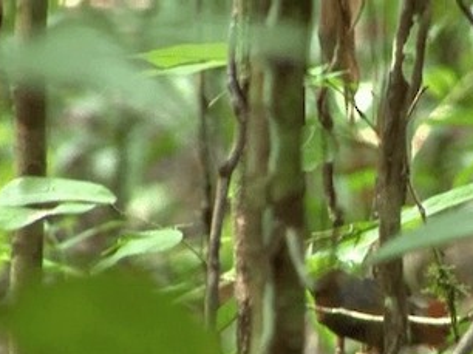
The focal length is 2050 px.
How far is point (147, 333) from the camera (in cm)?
99.6
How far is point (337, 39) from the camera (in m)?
1.89
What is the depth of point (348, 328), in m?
1.86
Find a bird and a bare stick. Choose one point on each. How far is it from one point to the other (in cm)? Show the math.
Bird: at (367, 311), depth ~ 186.9 cm
Bare stick: at (223, 180), depth ~ 166.7 cm
Gap across the image ~ 16.0 cm
Depth gap = 186.9 - 166.7 = 20.2 cm
Total distance = sqrt(gap across the image**2 + depth gap**2) = sqrt(16.0**2 + 20.2**2) = 25.8 cm
